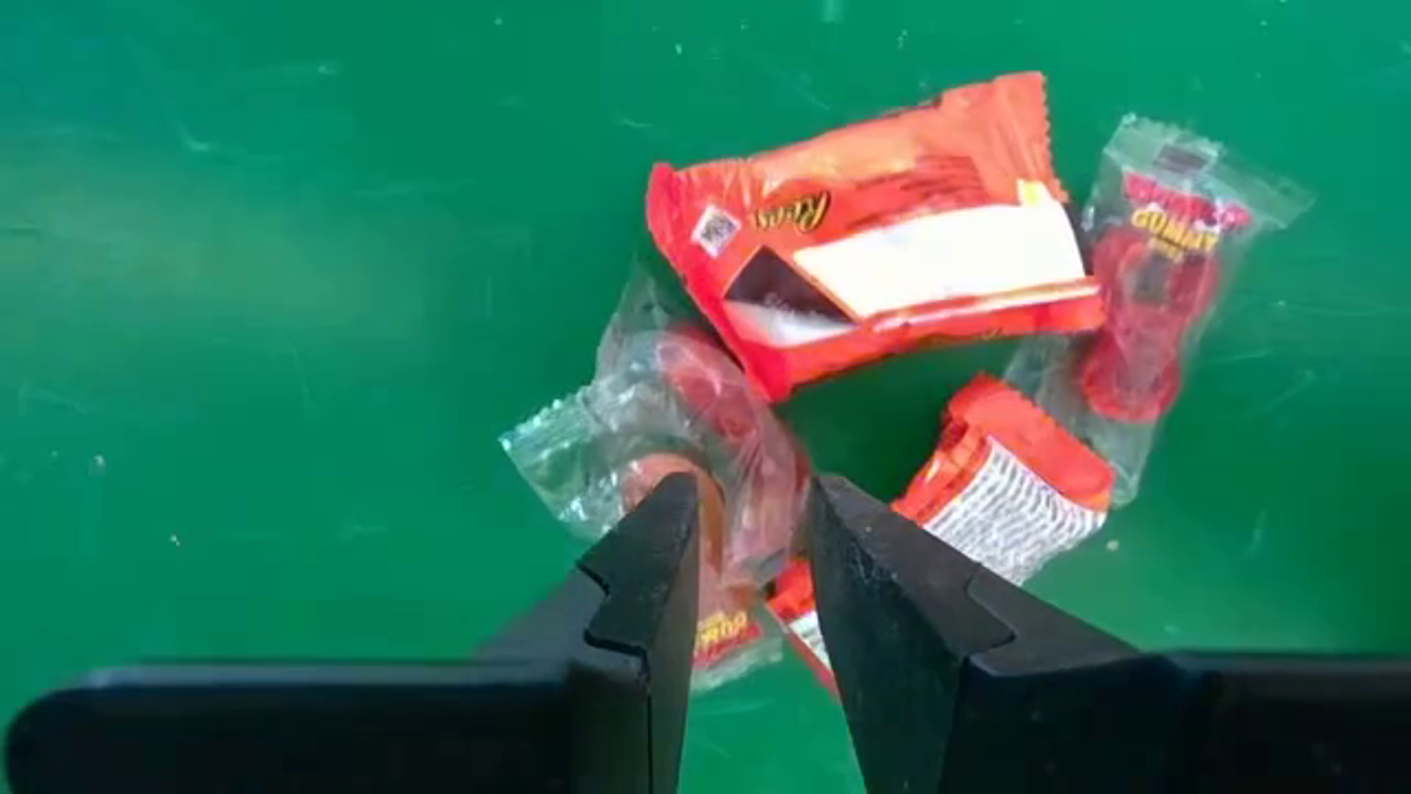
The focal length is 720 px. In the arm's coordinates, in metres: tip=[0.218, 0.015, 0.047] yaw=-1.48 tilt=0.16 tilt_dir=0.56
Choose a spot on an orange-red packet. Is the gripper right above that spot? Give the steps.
Orange-red packet: at (865, 243)
Where the gripper would land: (765, 444)
Error right in the image ≈ 0.019 m
Error up in the image ≈ 0.039 m
Image right, in the arm's axes = (cos(yaw), sin(yaw)) = (cos(-1.48), sin(-1.48)) = (0.091, -0.996)
Image up, in the arm's axes = (-sin(yaw), cos(yaw)) = (0.996, 0.091)
Move = error right × image right + error up × image up = 0.019 × (0.091, -0.996) + 0.039 × (0.996, 0.091) = (0.041, -0.015) m
Goal = tip + move = (0.218, 0.015) + (0.041, -0.015) = (0.259, 0.000) m
Length of the move = √(0.041² + (-0.015)²) = 0.044 m
Lined up (within 0.02 m)? 0.044 ≥ 0.02, so no
